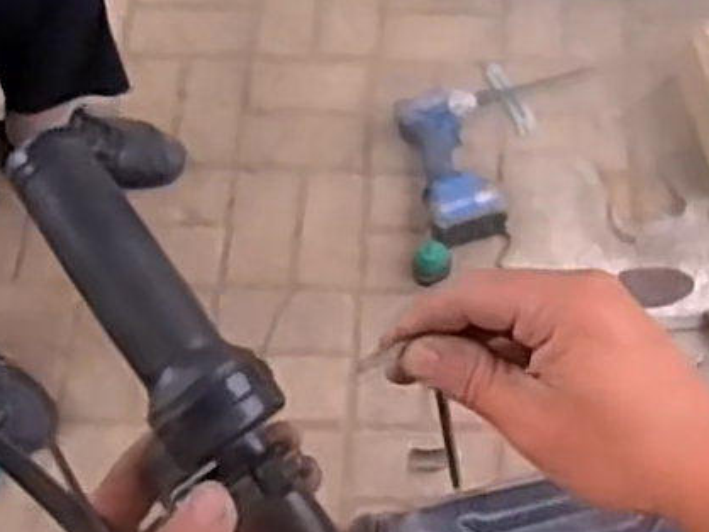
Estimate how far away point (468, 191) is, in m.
1.503
